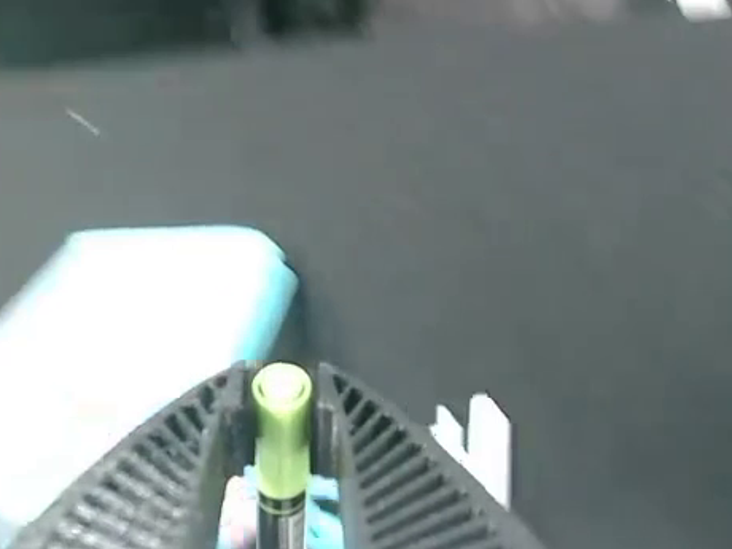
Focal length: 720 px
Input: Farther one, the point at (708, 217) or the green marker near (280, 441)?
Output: the point at (708, 217)
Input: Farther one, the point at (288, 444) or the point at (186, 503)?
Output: the point at (288, 444)
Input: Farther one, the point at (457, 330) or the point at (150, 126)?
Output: the point at (150, 126)
